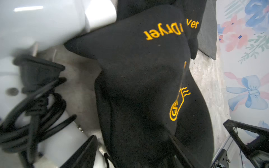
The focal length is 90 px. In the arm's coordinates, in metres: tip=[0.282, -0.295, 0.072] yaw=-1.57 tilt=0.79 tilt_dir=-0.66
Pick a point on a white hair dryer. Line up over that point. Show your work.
White hair dryer: pixel (36, 26)
Where the gripper would land: (130, 137)
Error right in the picture ≈ -0.078 m
Error up in the picture ≈ 0.084 m
Picture right, in the arm's axes = (cos(yaw), sin(yaw)) = (cos(-1.57), sin(-1.57)) = (0.001, -1.000)
Picture up, in the arm's axes = (-sin(yaw), cos(yaw)) = (1.000, 0.001)
Move = error right × picture right + error up × picture up = -0.078 × (0.001, -1.000) + 0.084 × (1.000, 0.001) = (0.084, 0.078) m
New position = tip + move = (0.282, -0.295) + (0.084, 0.078) = (0.366, -0.217) m
Distance to move = √(0.084² + 0.078²) = 0.115 m
Lined up before moving (within 0.02 m)? 0.115 ≥ 0.02, so no
